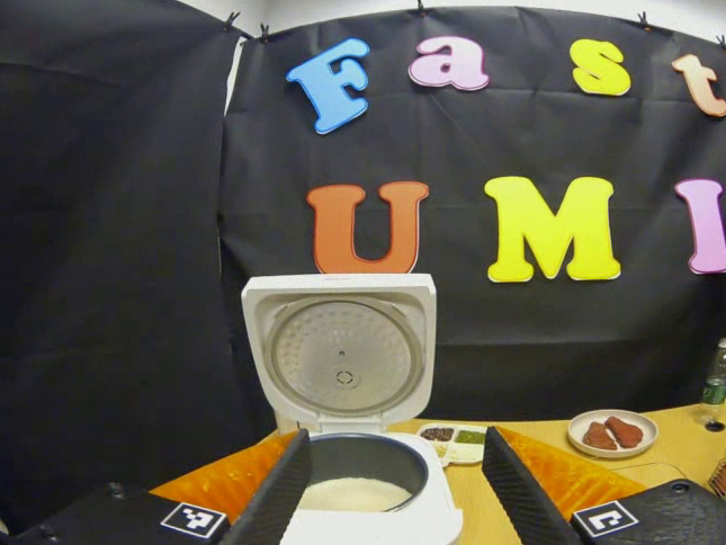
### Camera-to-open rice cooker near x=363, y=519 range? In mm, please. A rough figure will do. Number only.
232

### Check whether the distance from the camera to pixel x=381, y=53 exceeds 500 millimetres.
Yes.

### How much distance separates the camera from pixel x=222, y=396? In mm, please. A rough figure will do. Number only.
828

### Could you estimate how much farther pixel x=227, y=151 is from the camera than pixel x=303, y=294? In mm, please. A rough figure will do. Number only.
517

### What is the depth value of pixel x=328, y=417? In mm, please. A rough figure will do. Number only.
447

